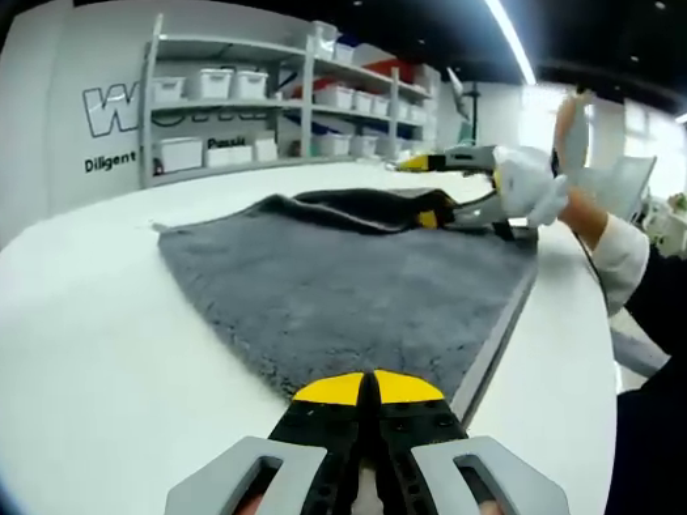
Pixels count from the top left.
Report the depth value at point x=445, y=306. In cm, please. 18.0
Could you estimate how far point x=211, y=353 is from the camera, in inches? 5.8
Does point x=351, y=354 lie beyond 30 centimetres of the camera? No.
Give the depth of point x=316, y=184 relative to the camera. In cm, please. 70.6
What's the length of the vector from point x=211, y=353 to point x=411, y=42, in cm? 517.2
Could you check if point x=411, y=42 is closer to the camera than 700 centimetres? Yes.
